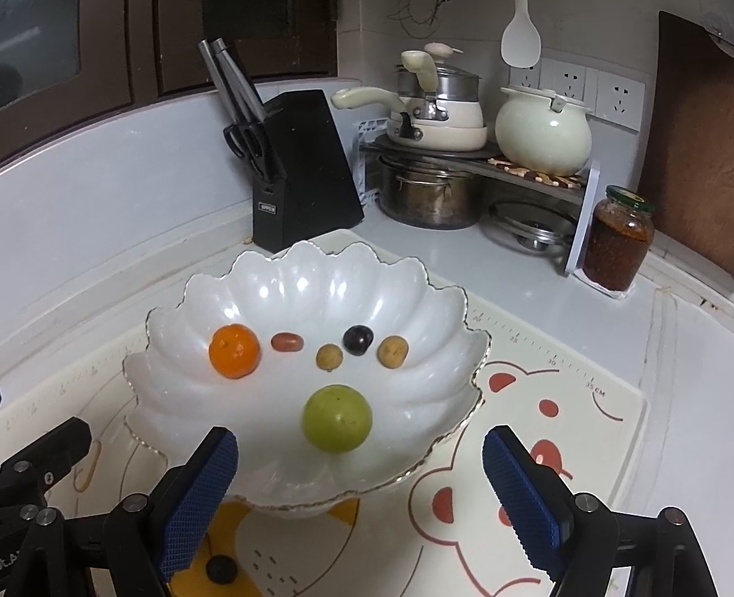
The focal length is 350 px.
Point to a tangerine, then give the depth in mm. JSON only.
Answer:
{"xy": [235, 351], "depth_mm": 281}

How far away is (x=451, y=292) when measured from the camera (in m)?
0.305

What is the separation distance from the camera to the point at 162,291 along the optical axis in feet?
1.429

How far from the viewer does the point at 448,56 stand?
48.1cm

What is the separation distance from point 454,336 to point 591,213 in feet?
0.994

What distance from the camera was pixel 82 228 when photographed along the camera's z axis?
1.154ft

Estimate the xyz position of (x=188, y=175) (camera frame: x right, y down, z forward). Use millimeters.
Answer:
(-257, -185, 445)

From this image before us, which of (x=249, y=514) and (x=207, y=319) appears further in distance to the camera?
(x=207, y=319)

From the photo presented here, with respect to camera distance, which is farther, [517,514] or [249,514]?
[249,514]

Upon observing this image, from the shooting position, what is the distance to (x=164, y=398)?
0.784ft

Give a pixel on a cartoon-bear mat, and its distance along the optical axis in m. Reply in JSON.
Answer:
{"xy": [579, 447], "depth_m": 0.240}

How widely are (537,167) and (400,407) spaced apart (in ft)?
1.351

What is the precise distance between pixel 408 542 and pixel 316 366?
0.174 m

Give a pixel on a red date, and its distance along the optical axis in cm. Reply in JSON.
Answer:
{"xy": [287, 341], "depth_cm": 31.9}

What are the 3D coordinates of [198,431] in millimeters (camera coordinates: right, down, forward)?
(-133, 102, 239)

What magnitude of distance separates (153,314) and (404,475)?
0.251m

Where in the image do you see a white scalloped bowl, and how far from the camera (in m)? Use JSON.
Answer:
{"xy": [298, 277], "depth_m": 0.366}

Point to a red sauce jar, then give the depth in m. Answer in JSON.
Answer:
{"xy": [618, 237], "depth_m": 0.397}

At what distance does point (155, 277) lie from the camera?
0.450m

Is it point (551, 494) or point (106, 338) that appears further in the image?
point (106, 338)

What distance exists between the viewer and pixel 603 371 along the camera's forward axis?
0.310 meters

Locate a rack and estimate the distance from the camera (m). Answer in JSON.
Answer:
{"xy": [537, 179], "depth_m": 0.434}

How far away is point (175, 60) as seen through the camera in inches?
15.30
